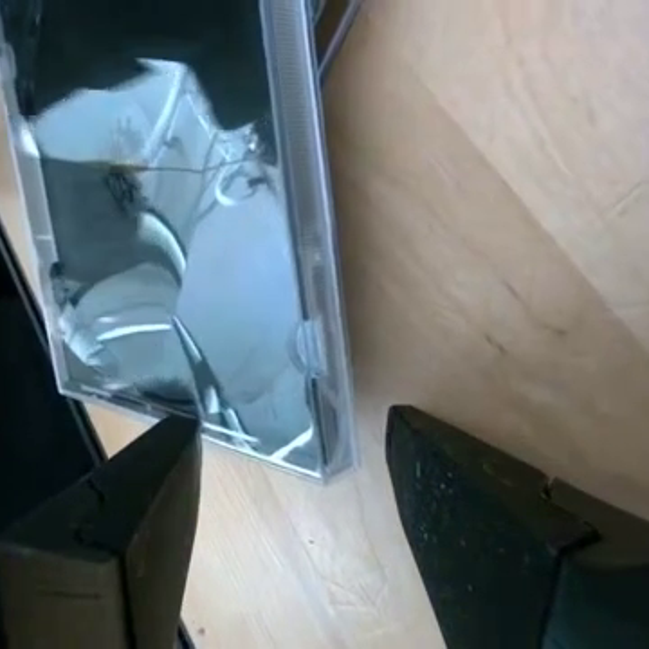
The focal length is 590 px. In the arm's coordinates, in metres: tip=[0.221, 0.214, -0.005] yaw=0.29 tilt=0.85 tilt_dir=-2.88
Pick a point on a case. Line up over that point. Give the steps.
Case: at (172, 155)
Going straight down, the gripper lands at: (299, 427)
Error right in the picture ≈ -0.035 m
Error up in the picture ≈ 0.047 m
Picture right, in the arm's axes = (cos(yaw), sin(yaw)) = (cos(0.29), sin(0.29)) = (0.958, 0.286)
Picture up, in the arm's axes = (-sin(yaw), cos(yaw)) = (-0.286, 0.958)
Move = error right · picture right + error up · picture up = -0.035 · (0.958, 0.286) + 0.047 · (-0.286, 0.958) = (-0.047, 0.035) m
Goal = tip + move = (0.221, 0.214) + (-0.047, 0.035) = (0.174, 0.249) m
Distance to move = √((-0.047)² + 0.035²) = 0.059 m
Lined up to begin with (within 0.02 m)? 0.059 ≥ 0.02, so no
